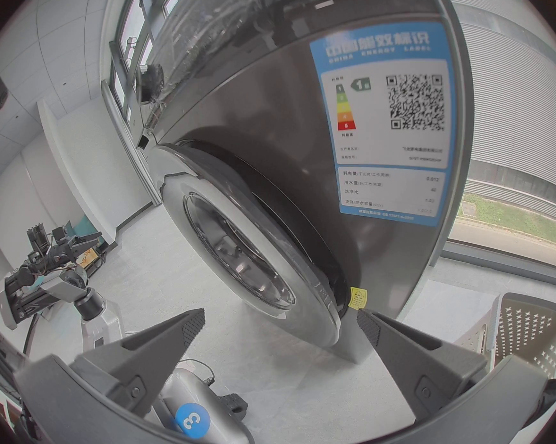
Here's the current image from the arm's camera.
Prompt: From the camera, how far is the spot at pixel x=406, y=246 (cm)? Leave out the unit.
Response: 9.9

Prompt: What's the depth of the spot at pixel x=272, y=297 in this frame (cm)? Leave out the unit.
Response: 38.6

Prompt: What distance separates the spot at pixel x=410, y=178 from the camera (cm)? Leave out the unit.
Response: 7.4

